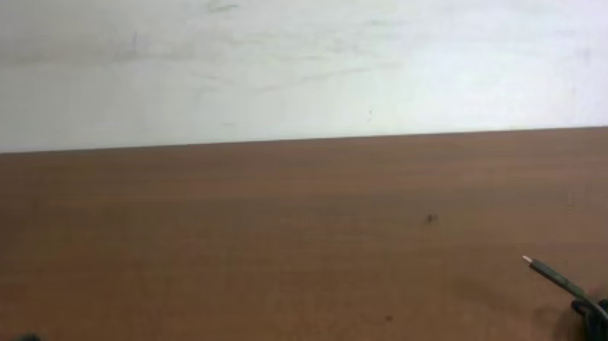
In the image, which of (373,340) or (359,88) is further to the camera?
(359,88)

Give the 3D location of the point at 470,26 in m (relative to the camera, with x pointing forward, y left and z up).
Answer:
(0.588, -0.201, 0.174)

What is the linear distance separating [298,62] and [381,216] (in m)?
0.24

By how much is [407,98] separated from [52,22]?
17.49 inches

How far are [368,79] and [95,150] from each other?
14.54 inches

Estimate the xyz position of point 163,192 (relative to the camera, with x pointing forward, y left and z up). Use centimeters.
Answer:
(50.7, 15.5, -2.4)

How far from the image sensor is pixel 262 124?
624 mm

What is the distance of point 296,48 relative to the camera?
583 mm

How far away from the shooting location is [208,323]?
12.99 inches

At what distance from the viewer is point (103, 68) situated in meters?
0.57

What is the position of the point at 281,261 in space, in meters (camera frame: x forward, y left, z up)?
(0.395, 0.019, -0.078)

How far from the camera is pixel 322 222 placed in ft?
1.48

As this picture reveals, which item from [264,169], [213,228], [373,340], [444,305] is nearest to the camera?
[373,340]

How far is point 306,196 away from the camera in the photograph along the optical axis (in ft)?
1.62

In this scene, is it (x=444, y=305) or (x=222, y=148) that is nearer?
(x=444, y=305)

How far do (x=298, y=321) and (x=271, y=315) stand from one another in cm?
2.1

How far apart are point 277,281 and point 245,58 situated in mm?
315

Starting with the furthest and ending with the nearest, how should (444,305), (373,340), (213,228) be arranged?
(213,228) → (444,305) → (373,340)

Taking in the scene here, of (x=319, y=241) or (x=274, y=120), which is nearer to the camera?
(x=319, y=241)

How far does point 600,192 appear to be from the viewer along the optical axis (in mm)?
497

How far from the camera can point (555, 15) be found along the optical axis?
0.59 m

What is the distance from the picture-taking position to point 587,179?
1.718 feet

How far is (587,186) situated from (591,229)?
93 mm
